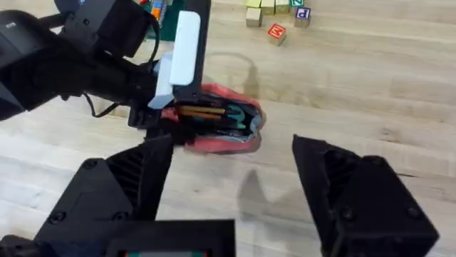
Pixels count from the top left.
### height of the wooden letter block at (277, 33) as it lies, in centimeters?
3.1

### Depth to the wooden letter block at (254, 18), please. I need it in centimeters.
57.4

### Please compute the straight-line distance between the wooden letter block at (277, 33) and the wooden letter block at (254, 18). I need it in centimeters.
6.7

